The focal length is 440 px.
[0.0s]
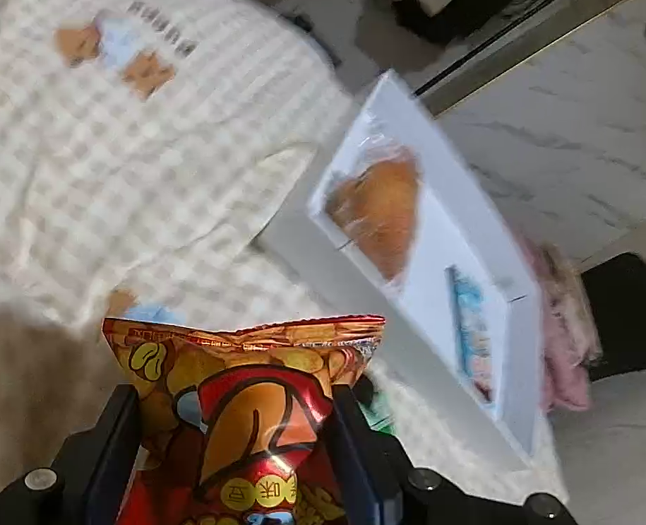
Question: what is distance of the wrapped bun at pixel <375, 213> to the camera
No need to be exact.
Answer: 208 millimetres

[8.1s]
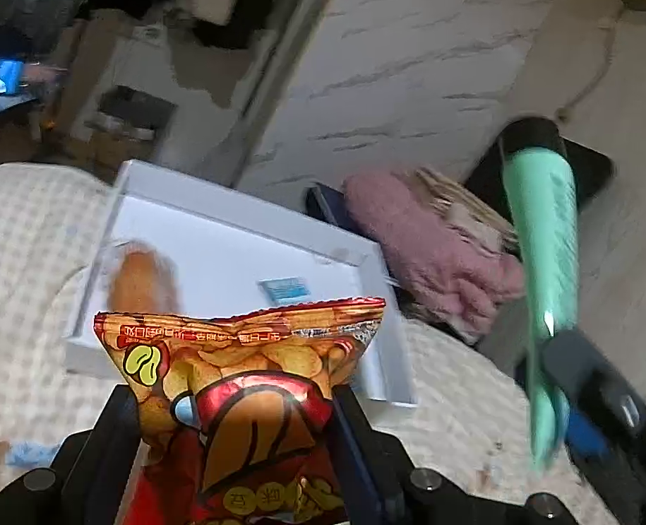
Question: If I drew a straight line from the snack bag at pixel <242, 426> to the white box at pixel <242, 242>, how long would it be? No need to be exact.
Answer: 325 millimetres

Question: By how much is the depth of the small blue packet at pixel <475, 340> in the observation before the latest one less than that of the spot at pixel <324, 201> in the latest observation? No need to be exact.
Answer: 695 millimetres

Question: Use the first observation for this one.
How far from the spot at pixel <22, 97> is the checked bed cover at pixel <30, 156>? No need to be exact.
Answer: 35 millimetres

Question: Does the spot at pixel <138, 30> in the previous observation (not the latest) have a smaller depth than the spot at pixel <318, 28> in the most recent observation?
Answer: yes

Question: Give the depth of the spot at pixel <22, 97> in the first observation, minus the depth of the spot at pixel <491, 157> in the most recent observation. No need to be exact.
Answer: -1012 millimetres

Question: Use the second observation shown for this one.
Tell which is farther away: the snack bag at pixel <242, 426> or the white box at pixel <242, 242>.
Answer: the white box

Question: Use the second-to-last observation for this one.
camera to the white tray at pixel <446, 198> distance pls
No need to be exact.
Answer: 377 millimetres

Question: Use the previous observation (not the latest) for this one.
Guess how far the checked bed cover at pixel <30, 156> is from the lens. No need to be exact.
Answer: 172 millimetres

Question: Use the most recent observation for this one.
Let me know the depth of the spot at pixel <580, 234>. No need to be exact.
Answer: 905 millimetres

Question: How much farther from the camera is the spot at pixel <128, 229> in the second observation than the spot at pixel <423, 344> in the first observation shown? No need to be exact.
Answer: 120 millimetres

